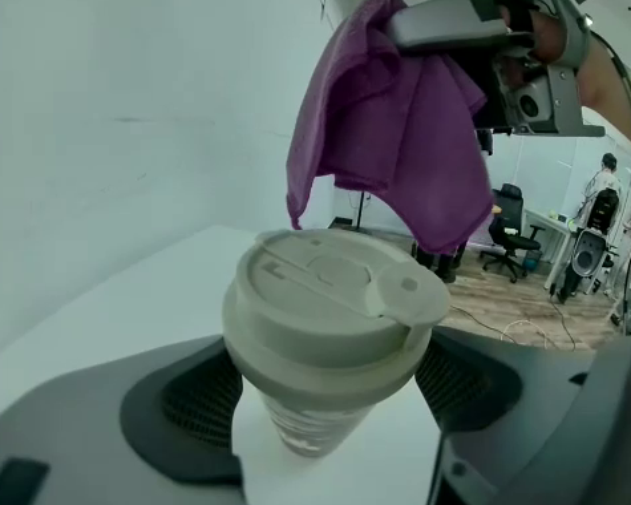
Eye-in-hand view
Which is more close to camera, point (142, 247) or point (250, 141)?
Point (142, 247)
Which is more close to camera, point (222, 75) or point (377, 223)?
Point (222, 75)
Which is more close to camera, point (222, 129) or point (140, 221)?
Point (140, 221)
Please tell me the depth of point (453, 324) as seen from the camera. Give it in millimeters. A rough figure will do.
1337mm
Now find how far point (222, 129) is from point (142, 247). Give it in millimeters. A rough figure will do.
452mm
